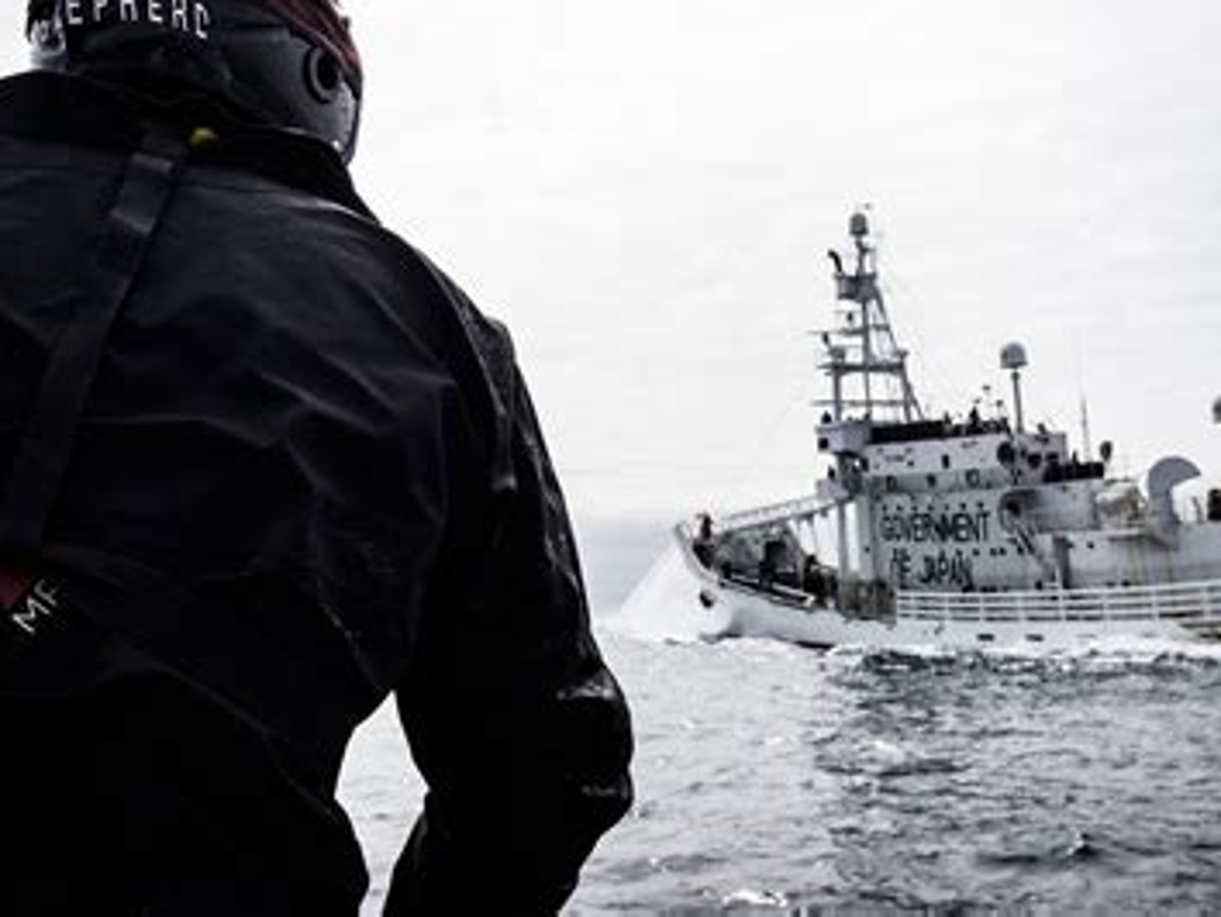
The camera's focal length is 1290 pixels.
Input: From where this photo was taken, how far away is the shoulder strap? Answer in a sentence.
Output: Its depth is about 79.5 cm.
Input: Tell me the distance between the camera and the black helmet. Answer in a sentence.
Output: The black helmet sits about 102.7 cm away.
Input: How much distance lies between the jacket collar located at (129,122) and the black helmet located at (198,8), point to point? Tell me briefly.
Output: Best guess: 15.7 cm.
